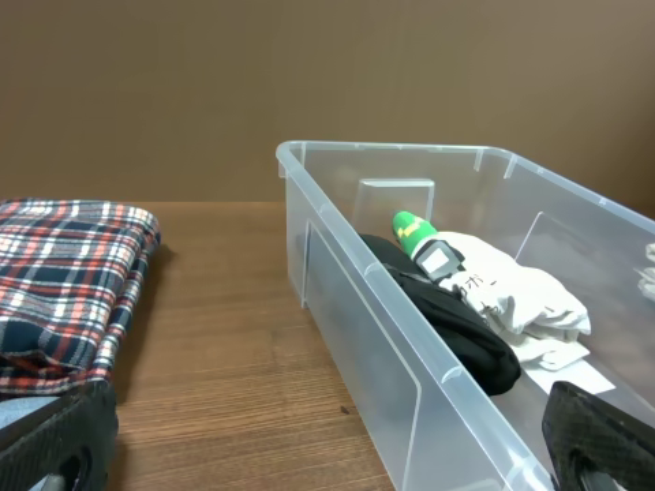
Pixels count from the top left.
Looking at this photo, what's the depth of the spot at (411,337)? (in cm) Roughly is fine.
19 cm
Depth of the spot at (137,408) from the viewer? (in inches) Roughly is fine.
12 in
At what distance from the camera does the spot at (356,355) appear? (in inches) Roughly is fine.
12 in
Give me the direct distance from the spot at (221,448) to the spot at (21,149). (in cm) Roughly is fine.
44 cm
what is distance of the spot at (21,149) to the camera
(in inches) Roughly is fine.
20 in
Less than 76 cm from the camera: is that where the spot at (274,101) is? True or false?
True
